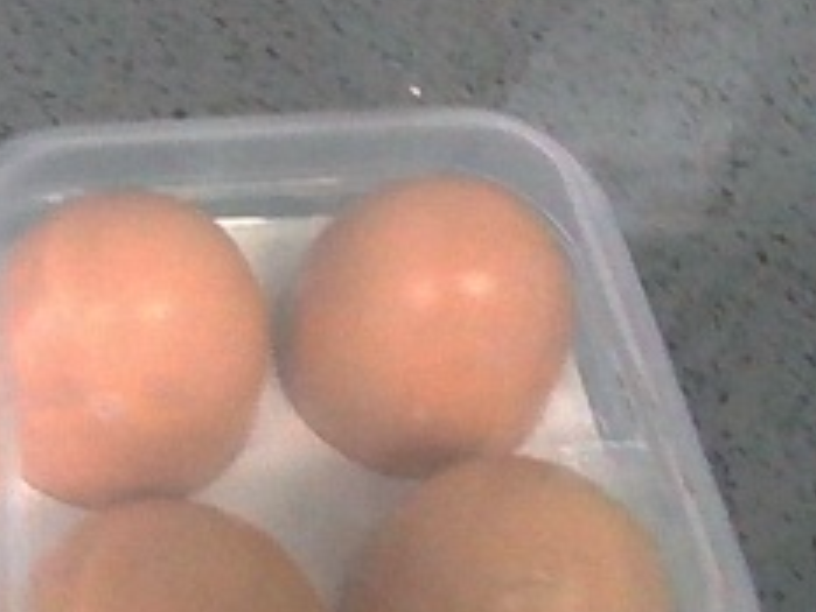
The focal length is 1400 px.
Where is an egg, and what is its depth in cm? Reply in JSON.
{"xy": [117, 361], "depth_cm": 17.1}
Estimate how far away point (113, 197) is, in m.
0.183
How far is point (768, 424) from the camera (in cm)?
25.4
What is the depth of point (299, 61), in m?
0.287
